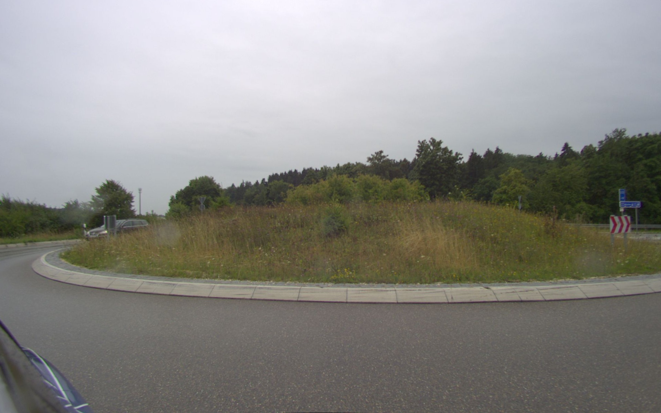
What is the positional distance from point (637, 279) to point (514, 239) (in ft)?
8.62

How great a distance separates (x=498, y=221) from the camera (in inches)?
432

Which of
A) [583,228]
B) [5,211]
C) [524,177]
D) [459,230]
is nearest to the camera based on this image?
[459,230]

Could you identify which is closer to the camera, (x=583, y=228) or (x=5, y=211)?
(x=583, y=228)

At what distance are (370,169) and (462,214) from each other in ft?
142

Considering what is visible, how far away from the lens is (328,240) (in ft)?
31.3

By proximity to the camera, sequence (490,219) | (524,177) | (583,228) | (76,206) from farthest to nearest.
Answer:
(524,177) > (76,206) > (583,228) > (490,219)

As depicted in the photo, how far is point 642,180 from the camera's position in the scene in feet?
133

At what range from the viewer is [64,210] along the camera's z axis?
3512cm

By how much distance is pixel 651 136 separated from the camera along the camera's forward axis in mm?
42824

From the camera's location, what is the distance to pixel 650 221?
40.1 metres

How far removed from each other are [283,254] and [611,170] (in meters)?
49.2

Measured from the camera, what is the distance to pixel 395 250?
344 inches

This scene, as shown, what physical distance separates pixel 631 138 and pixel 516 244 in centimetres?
5079

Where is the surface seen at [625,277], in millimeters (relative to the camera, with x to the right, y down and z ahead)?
(5510, 1297, 6303)

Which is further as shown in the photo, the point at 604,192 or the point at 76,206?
the point at 604,192

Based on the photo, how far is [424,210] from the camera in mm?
11529

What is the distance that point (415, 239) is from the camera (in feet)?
28.4

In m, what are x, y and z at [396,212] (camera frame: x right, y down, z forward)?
(2.37, 0.22, 11.43)

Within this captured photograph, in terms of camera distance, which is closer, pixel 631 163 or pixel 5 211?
pixel 5 211

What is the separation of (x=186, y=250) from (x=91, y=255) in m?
2.35

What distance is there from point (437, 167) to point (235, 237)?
125 feet

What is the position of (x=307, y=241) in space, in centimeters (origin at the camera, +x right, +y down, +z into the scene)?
(-51, 99, 979)
